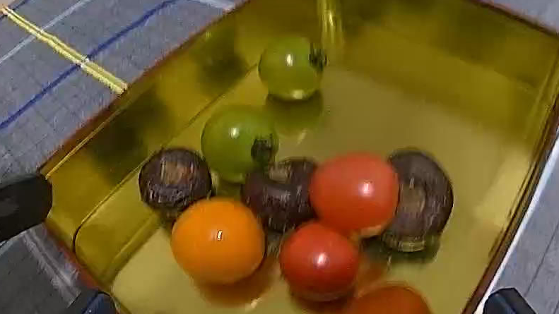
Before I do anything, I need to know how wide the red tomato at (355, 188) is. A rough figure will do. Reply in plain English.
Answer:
3 centimetres or so.
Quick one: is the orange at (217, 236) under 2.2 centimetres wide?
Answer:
No
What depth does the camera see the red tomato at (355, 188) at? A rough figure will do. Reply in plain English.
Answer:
It's 15 centimetres away.
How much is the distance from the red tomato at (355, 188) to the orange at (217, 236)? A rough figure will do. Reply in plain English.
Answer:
Just about 6 centimetres.
